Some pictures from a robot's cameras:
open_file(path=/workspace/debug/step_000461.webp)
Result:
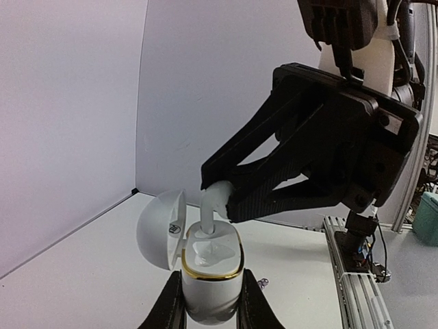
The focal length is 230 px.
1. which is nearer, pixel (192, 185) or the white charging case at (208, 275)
The white charging case at (208, 275).
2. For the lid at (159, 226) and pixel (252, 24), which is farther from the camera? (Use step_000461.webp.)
Pixel (252, 24).
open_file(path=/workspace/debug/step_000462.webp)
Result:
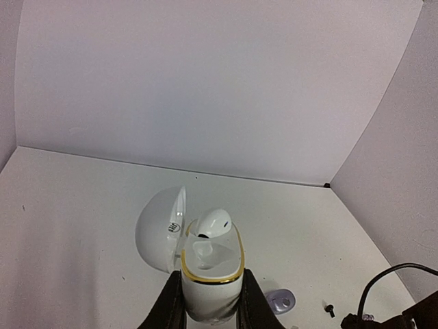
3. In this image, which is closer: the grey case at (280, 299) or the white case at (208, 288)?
The white case.
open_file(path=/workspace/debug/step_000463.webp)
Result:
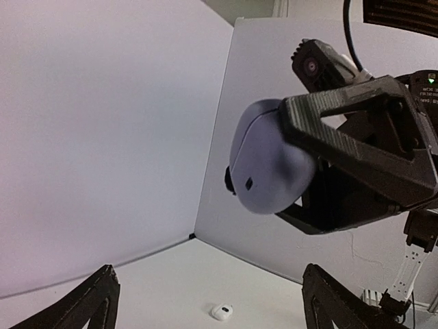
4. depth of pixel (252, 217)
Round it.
About 86 centimetres.
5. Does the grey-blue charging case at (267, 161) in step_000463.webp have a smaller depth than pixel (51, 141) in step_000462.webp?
Yes.
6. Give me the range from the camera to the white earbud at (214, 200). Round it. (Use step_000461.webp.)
About 10 centimetres.
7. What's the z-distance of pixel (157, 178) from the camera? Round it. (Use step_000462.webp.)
About 57 centimetres.
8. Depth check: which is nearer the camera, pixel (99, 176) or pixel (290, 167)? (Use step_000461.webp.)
Pixel (290, 167).
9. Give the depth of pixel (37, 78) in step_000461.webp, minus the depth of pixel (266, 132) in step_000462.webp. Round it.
-27 centimetres.
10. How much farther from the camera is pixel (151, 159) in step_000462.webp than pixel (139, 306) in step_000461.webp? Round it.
24 centimetres.
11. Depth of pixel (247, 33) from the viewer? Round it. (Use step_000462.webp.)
About 48 centimetres.
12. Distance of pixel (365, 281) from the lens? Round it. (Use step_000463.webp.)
About 63 centimetres.
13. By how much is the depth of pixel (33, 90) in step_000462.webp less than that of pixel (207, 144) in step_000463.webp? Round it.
53 centimetres.
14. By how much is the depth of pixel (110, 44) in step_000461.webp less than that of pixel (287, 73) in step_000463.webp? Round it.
17 centimetres.
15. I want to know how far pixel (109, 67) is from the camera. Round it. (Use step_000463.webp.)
About 50 centimetres.
